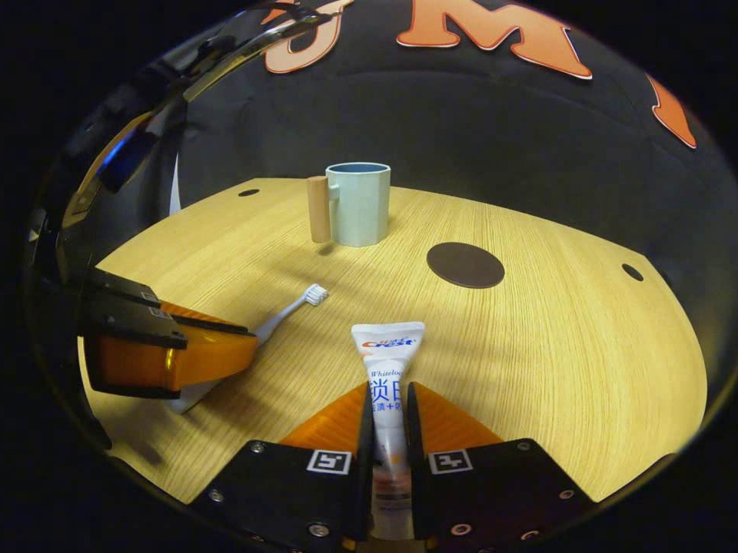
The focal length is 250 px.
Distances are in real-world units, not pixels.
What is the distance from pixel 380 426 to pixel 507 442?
0.063m

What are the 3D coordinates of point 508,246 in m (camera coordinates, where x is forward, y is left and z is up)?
(0.291, -0.185, 0.047)

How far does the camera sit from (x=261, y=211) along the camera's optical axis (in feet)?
1.311

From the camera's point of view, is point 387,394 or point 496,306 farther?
point 496,306

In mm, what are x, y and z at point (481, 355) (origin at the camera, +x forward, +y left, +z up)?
(159, -82, -66)

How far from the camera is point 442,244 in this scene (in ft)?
0.947

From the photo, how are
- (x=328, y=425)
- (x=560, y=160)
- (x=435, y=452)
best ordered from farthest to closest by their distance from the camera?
(x=560, y=160)
(x=328, y=425)
(x=435, y=452)

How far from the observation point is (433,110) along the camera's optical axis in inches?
13.41

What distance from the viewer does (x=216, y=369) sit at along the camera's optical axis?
113 mm

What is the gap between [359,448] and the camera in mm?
74

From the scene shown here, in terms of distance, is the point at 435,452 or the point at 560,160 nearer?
the point at 435,452

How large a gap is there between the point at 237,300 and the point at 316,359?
111mm

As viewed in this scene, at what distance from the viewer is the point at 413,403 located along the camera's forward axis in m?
0.110

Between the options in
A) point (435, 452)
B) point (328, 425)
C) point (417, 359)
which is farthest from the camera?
point (417, 359)

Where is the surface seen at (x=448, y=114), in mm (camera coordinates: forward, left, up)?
(335, -134, 332)

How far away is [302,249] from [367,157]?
323mm

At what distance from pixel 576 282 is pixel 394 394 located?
27.2 cm

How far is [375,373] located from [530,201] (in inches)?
17.78

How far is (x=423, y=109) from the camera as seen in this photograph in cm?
34.8

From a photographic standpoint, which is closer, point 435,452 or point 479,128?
point 435,452

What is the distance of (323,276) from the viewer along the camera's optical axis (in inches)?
9.54

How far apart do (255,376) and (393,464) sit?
11.5cm

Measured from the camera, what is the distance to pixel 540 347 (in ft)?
0.519
